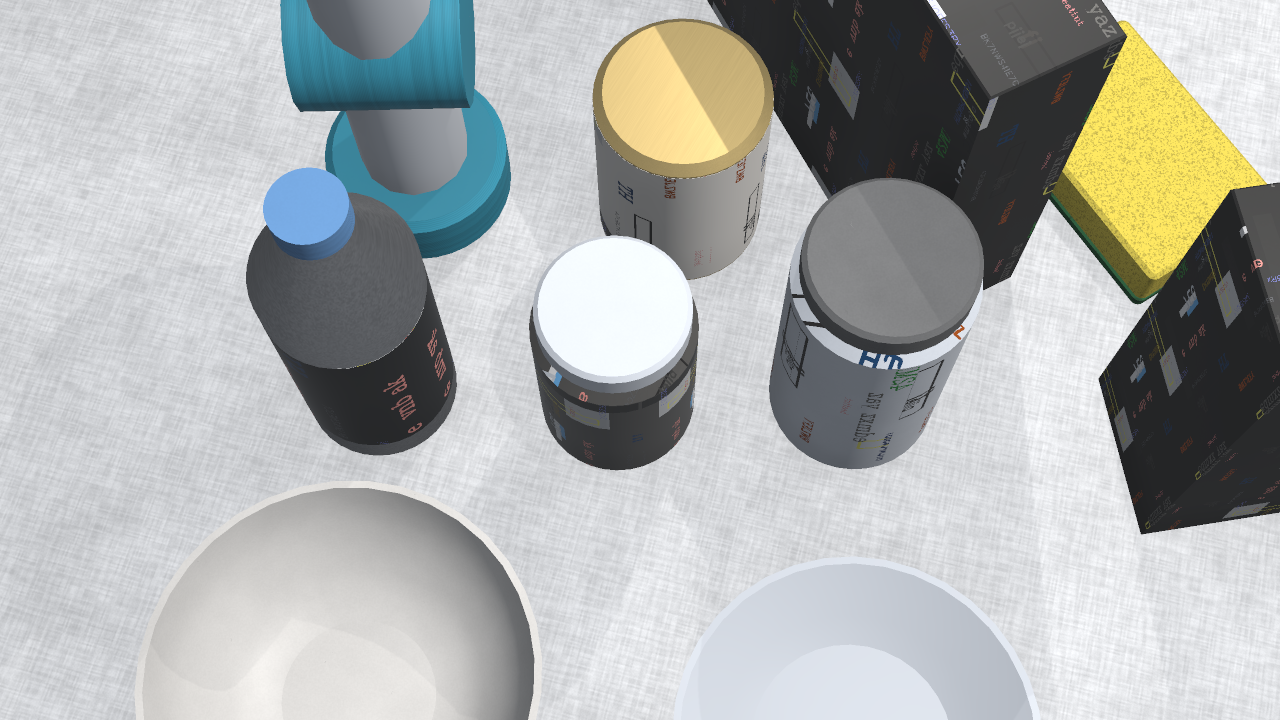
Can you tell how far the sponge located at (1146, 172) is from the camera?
around 76.3 cm
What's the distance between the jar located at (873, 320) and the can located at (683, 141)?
around 12.1 cm
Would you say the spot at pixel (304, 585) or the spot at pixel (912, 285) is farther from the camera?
the spot at pixel (304, 585)
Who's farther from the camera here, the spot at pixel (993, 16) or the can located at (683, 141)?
the can located at (683, 141)
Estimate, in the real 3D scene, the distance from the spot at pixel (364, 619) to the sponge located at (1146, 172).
around 39.7 cm
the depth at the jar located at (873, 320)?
around 61.1 cm
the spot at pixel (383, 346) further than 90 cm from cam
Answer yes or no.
no
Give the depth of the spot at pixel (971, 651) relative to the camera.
around 70.0 cm
